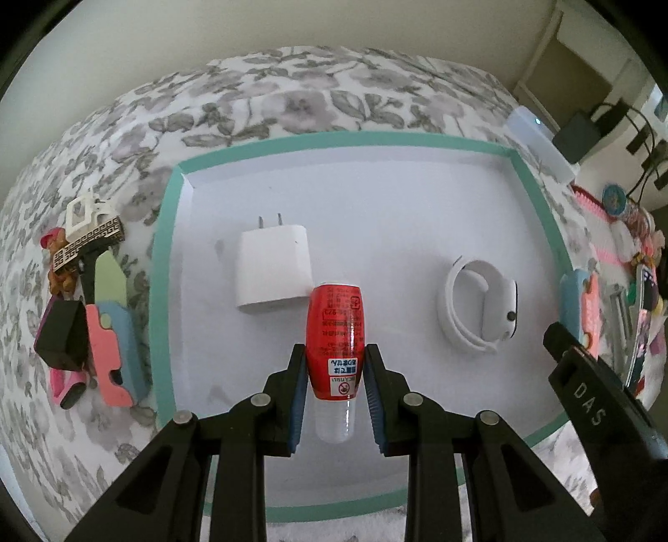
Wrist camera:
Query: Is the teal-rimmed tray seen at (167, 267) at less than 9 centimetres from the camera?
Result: No
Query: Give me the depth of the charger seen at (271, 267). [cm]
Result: 12.9 centimetres
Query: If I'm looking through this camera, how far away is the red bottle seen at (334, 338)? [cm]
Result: 10.7 centimetres
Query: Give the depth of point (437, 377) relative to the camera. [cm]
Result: 14.2 centimetres
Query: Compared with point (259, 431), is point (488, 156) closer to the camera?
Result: No
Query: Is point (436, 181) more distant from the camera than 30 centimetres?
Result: No
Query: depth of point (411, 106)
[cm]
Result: 20.9 centimetres
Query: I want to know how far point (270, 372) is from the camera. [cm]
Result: 14.0 centimetres
